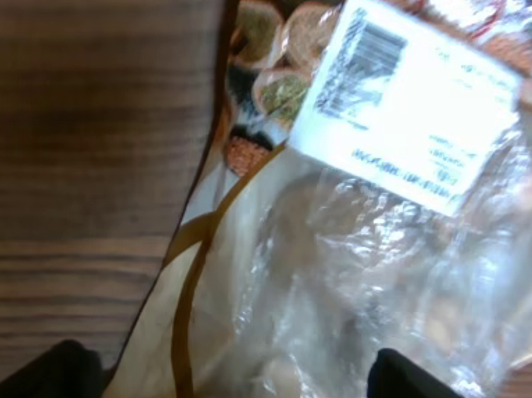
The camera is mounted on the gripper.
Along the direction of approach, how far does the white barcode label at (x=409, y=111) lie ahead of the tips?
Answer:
3.9 cm
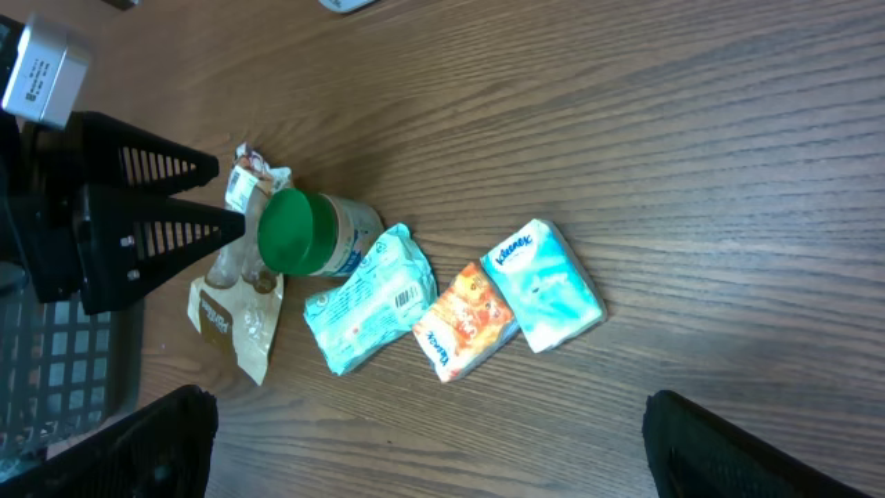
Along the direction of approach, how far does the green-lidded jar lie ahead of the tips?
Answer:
23.1 cm
